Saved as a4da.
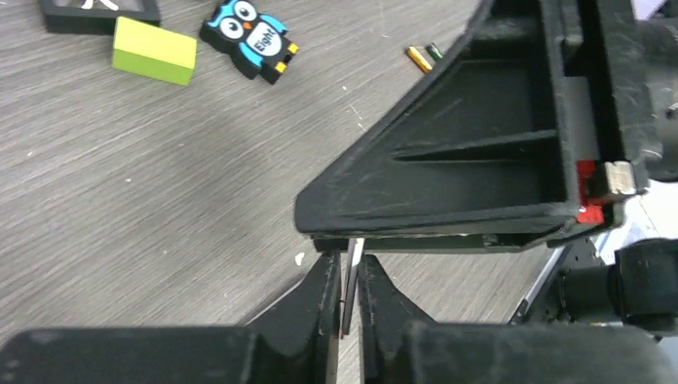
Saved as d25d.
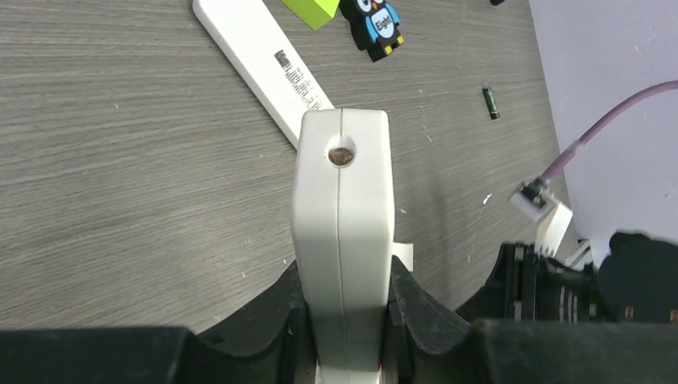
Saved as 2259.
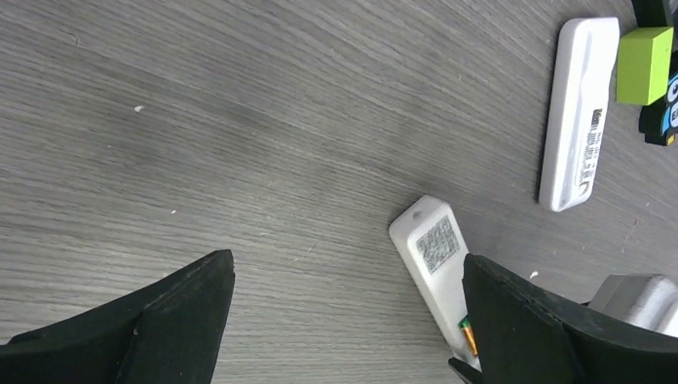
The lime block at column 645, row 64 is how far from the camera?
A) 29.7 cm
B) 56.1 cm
A
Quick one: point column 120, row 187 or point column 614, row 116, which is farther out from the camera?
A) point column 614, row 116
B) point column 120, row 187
A
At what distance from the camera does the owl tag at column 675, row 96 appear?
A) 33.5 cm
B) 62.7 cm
A
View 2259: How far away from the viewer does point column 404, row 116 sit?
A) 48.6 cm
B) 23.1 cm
B
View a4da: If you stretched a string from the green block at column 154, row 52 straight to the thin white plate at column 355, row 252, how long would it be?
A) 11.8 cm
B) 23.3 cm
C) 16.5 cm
B
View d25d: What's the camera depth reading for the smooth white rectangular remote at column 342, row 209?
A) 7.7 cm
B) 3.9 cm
A
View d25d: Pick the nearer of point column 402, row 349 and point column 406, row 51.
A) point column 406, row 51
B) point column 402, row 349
B
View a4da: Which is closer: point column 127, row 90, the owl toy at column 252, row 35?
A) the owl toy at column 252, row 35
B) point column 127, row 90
B
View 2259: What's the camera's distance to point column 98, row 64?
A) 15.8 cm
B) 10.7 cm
A
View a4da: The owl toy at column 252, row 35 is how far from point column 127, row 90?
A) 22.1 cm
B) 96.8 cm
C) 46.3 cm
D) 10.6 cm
D
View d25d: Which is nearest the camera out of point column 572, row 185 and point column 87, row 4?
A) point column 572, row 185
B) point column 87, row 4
B
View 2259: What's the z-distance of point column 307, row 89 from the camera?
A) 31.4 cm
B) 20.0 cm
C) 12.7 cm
B
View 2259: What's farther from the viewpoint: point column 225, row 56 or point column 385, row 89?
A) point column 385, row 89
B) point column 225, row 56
A
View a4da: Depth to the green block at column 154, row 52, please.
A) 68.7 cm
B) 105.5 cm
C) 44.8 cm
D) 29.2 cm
D
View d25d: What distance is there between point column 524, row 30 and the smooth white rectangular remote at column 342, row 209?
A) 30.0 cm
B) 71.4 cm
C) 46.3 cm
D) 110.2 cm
B
